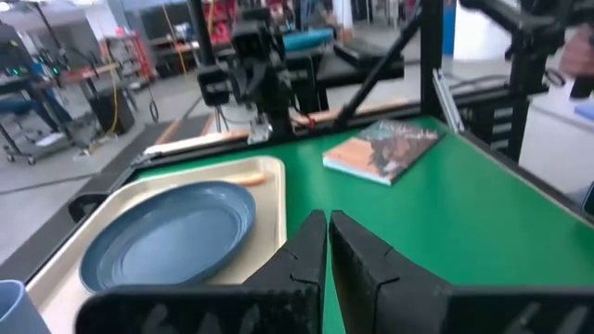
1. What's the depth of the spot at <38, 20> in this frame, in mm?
4311 mm
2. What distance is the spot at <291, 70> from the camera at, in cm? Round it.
48 cm
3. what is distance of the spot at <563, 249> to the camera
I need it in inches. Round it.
13 in
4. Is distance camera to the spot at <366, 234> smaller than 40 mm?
Nope
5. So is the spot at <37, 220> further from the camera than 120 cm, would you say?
Yep
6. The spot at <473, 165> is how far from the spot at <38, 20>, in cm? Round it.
597 cm
